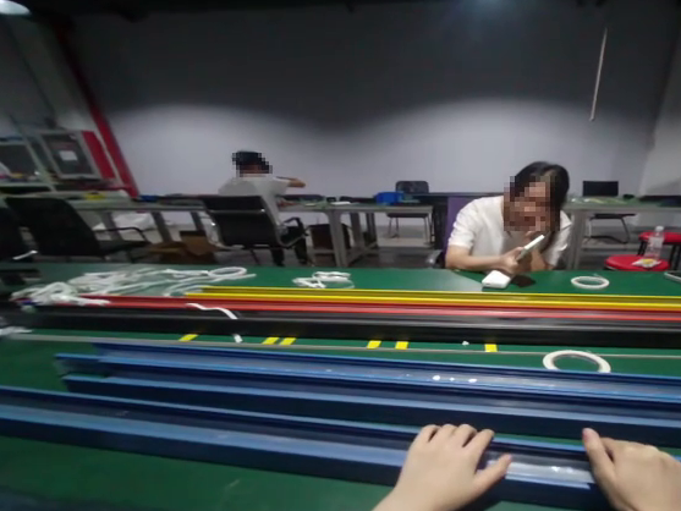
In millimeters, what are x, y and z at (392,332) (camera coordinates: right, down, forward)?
(102, 205, 776)

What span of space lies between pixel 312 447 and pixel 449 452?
0.172 metres

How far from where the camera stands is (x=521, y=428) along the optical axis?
0.419 metres

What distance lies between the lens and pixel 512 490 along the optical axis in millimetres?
301

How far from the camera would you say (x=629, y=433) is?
348 millimetres

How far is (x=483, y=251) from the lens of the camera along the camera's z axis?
1400 millimetres

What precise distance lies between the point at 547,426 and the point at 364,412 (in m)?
0.248

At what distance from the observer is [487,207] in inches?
54.29

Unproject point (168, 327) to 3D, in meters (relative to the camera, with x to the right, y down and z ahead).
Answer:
(-0.356, 0.215, 0.946)

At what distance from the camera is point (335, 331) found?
819 mm

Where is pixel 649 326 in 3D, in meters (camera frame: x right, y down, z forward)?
(0.604, 0.174, 0.625)

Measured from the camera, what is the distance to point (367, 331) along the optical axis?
31.31 inches

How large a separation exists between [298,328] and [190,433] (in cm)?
38.8

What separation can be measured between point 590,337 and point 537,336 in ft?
0.335

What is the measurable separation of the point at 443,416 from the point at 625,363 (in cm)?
36.4

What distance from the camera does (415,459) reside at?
0.333 meters

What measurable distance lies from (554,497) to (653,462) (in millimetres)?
104

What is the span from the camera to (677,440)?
1.061ft
